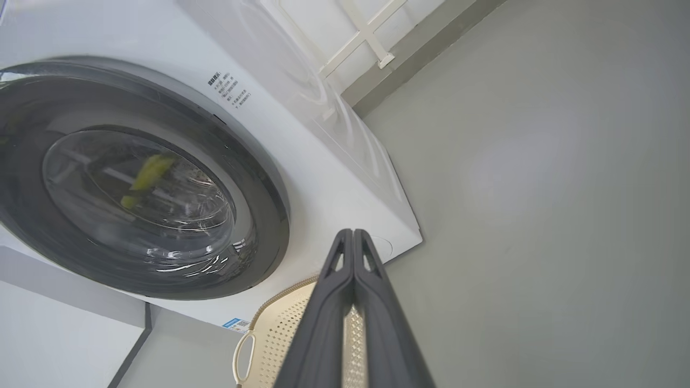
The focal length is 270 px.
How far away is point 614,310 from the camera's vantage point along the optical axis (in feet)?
1.008

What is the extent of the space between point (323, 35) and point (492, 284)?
101.1cm

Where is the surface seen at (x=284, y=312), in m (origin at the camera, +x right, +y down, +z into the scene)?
(-0.138, 0.277, 0.610)

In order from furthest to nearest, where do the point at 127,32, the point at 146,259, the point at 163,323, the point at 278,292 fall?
the point at 163,323 → the point at 278,292 → the point at 146,259 → the point at 127,32

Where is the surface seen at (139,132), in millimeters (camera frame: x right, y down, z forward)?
(-270, -80, 340)

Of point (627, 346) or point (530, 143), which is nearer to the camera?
point (627, 346)

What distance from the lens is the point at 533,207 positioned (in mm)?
450

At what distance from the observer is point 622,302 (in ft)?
1.003

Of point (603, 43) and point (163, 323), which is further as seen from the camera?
point (163, 323)

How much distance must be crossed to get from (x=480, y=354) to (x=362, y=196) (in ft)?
0.967

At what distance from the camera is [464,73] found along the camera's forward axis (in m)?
0.813

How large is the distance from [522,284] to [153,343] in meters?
1.628

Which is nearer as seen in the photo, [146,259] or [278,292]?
[146,259]

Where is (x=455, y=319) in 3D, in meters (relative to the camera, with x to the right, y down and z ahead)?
(0.184, 0.210, 0.435)

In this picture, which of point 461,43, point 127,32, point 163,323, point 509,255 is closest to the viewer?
point 127,32

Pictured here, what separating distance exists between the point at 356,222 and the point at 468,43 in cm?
81.6

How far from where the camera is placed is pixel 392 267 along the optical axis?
580 millimetres

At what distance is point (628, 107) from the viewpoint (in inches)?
16.83

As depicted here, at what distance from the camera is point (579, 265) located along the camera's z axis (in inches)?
14.13

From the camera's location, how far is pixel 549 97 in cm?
55.5

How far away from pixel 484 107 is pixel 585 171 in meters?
0.317

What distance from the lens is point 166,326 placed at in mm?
1264

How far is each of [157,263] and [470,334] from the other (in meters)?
0.582
